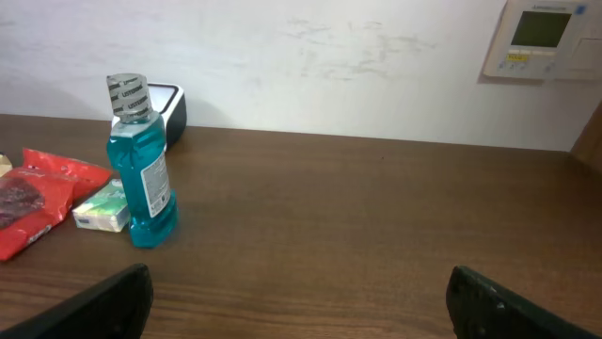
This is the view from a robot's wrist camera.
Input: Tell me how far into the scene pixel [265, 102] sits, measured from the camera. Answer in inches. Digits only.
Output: 23.9
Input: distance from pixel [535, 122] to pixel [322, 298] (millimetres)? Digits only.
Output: 607
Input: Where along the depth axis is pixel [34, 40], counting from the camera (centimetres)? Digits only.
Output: 56.0
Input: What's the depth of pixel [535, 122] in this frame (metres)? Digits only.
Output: 0.617
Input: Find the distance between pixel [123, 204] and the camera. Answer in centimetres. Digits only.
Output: 34.7
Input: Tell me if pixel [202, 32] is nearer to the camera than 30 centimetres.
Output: nope
